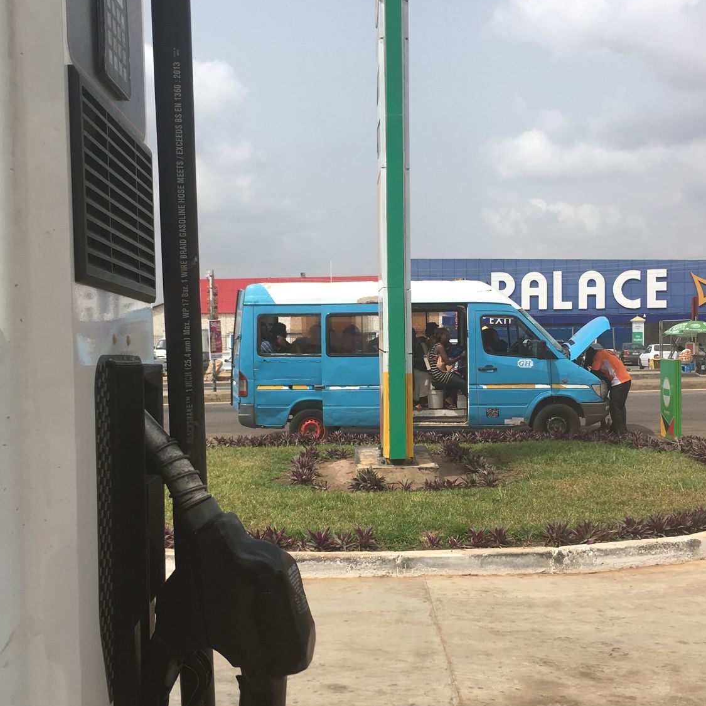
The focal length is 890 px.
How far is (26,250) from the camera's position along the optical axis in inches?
47.5

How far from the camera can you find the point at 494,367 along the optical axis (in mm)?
13619

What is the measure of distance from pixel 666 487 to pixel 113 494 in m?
8.02

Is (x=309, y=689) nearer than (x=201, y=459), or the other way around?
(x=201, y=459)

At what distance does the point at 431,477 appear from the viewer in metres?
9.27

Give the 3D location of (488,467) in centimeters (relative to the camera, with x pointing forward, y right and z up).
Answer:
(975, 149, -125)

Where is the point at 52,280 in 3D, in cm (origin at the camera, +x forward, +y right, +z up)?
(126, -42, 10)

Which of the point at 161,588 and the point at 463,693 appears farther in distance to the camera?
the point at 463,693

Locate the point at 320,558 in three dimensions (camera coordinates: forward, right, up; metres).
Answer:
(6.45, -0.24, -1.49)

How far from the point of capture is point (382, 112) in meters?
9.27

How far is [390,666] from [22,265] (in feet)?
12.5

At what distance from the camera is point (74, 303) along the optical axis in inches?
53.4

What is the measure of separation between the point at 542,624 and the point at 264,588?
13.6 feet

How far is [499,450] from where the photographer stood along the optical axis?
35.8 ft

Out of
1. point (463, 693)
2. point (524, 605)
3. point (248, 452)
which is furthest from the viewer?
point (248, 452)

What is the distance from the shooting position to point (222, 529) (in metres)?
1.47

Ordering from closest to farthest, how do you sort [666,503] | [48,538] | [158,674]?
[48,538]
[158,674]
[666,503]

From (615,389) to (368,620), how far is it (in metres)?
9.21

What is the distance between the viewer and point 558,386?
1355 cm

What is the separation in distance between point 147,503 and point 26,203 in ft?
1.86

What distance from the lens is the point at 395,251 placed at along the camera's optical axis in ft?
30.5

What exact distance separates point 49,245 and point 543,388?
504 inches

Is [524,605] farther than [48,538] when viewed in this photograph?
Yes
